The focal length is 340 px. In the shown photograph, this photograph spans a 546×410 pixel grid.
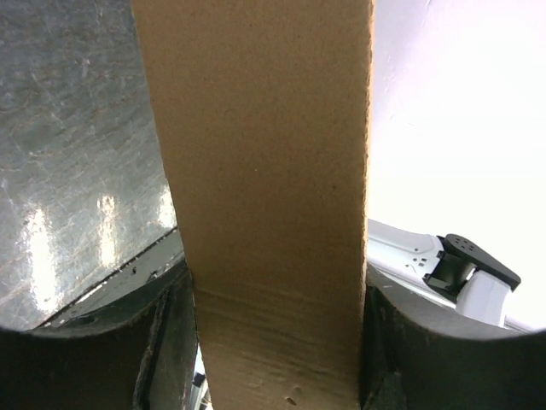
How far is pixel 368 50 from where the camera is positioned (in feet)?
0.212

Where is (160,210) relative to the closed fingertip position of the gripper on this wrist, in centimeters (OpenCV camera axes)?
(-11.6, -1.5, 18.8)

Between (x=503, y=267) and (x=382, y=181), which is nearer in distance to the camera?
(x=503, y=267)

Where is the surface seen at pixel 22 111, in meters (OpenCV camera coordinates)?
(-0.130, -0.048, 0.168)

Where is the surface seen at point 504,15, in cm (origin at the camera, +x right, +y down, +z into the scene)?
(44.5, -37.4, 65.2)

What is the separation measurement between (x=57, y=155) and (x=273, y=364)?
6.95 inches

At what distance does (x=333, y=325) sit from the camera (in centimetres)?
9.3

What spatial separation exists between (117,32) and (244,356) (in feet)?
0.655

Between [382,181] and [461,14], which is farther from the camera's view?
[382,181]

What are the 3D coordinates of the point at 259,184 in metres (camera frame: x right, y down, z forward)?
(-0.005, -0.005, 0.084)

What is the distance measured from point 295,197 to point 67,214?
0.666ft

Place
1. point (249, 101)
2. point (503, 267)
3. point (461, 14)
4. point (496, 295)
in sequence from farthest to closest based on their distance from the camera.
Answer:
point (461, 14), point (503, 267), point (496, 295), point (249, 101)

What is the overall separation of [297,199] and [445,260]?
0.545 metres

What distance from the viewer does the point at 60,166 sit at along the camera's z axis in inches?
7.97

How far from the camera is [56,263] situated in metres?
0.231

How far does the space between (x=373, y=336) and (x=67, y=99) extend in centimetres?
20.1

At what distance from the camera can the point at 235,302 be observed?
103 millimetres

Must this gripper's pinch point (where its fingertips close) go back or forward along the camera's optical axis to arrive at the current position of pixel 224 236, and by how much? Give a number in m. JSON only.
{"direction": "back", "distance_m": 0.055}

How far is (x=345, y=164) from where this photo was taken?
2.95 inches

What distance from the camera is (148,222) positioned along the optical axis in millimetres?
323

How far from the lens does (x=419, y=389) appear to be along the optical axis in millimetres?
62

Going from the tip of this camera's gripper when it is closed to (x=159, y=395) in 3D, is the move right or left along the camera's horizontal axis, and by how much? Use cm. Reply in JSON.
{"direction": "left", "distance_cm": 2.5}

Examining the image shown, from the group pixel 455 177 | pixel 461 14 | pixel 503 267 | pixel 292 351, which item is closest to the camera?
pixel 292 351

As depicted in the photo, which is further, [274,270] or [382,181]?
[382,181]

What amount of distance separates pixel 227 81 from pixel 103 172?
198 millimetres

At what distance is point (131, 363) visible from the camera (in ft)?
0.198

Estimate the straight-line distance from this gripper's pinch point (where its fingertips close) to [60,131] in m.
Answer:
0.146
